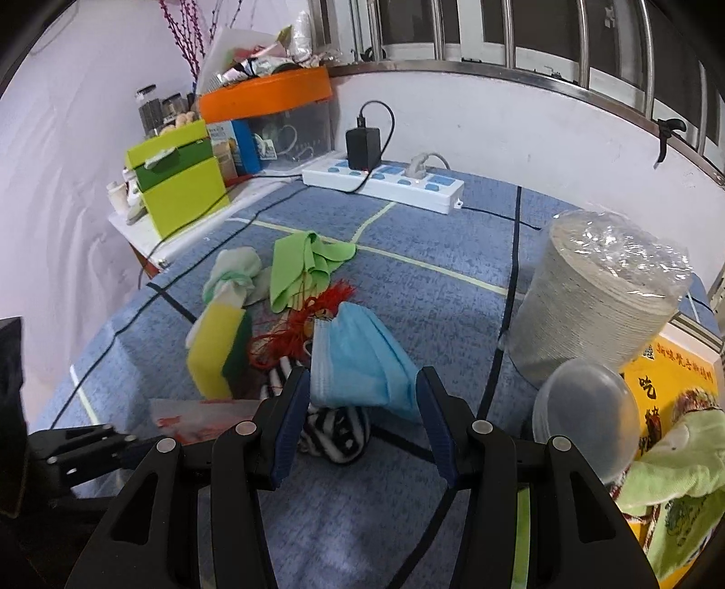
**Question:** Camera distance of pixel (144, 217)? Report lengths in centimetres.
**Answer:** About 50.6 centimetres

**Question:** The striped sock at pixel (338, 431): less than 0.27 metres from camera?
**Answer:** Yes

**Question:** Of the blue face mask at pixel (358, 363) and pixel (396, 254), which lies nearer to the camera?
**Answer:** The blue face mask at pixel (358, 363)

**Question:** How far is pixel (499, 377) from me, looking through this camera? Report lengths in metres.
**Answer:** About 0.174 metres

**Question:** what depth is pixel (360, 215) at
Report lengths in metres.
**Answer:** About 0.337 metres

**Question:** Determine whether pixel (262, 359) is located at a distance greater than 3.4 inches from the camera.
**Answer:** Yes

